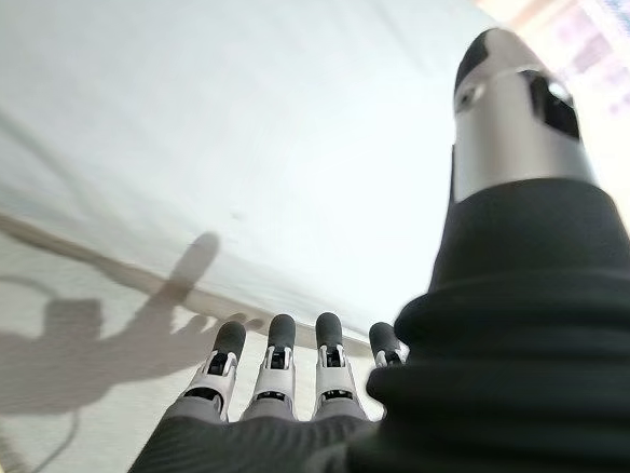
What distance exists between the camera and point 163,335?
27.2cm

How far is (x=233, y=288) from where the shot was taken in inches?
10.71

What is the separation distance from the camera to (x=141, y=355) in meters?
0.27

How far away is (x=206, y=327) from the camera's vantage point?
0.919 ft

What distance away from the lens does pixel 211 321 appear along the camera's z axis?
281 millimetres

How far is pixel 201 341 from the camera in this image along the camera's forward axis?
279mm

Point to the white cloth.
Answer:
[211,121]

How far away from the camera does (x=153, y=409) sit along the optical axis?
26.4 centimetres
